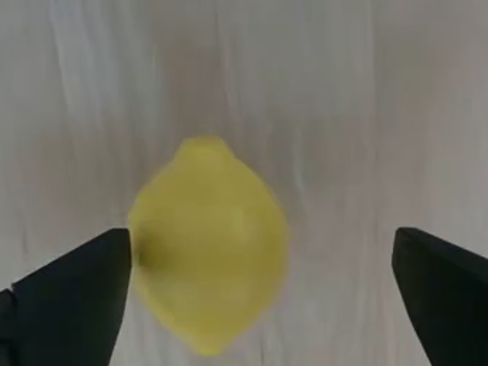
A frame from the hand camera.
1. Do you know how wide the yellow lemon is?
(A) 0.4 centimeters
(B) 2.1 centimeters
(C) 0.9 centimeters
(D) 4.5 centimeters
D
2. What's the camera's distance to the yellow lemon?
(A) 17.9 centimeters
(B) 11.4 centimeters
B
